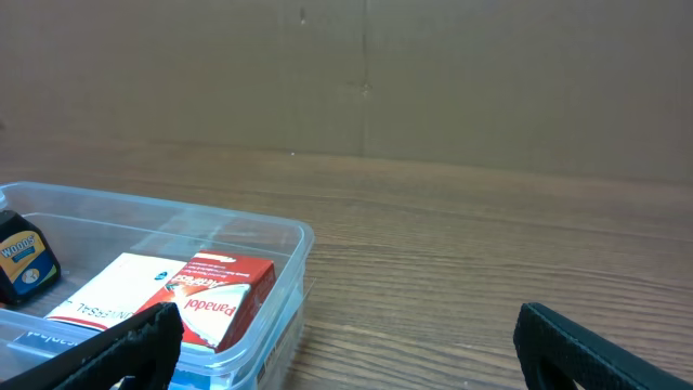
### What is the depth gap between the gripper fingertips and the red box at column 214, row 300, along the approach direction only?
approx. 11.8 cm

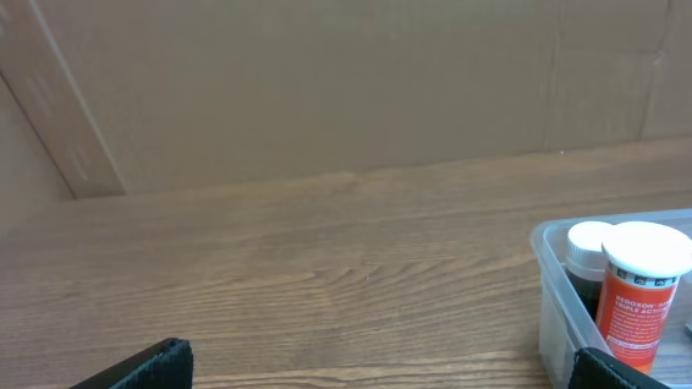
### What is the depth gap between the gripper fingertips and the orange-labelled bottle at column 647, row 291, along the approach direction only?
approx. 6.1 cm

